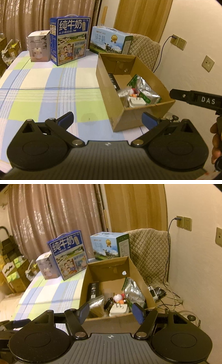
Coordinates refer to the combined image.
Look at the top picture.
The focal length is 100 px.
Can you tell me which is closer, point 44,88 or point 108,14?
point 44,88

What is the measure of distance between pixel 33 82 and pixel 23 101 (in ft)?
0.41

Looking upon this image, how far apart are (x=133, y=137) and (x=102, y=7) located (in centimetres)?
142.3

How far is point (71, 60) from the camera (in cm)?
62.0

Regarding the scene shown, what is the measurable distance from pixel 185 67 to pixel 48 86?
3.061 feet

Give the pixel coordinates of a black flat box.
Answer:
(113, 81)

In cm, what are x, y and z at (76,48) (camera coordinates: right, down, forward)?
(-19.7, -24.1, 58.8)

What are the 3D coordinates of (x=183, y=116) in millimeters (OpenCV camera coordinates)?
(624, 234, 662)

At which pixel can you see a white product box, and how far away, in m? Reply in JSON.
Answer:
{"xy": [39, 47], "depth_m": 0.485}

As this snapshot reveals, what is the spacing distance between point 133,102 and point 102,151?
0.33 metres

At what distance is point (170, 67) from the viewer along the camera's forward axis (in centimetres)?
80.7

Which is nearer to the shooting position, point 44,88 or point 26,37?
point 44,88

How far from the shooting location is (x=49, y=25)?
1168 millimetres

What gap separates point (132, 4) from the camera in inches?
23.63

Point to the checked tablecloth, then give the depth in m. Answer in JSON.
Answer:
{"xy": [41, 90], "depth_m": 0.400}

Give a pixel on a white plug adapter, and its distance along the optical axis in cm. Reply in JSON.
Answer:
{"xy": [136, 102], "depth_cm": 36.8}

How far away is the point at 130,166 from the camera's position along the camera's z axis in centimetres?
4.0

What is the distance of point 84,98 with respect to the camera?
1.390 feet

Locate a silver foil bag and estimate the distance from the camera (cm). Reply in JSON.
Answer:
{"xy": [145, 90], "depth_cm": 42.0}

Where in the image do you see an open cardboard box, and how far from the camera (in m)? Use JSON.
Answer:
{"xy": [111, 99], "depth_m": 0.327}

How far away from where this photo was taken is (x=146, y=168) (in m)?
0.04

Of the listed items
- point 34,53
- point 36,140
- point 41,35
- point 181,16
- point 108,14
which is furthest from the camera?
point 108,14

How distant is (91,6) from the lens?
1.12 m
